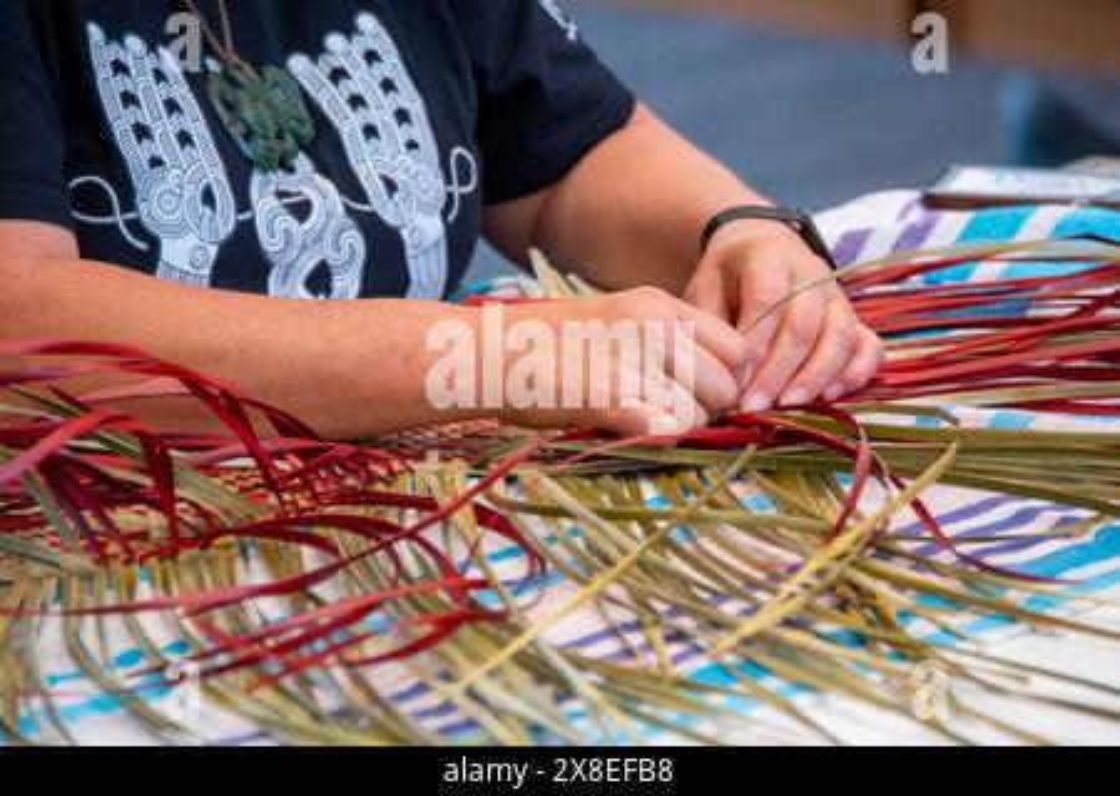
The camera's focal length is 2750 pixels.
Question: what depth is pixel (894, 580) at
Answer: approx. 1.20 m

Question: Give the depth of the black wristwatch at (772, 215) relative to the camera.
Answer: approx. 1.56 m

Question: What's the depth to the green pounamu pendant at (262, 113)?
Answer: approx. 1.51 m

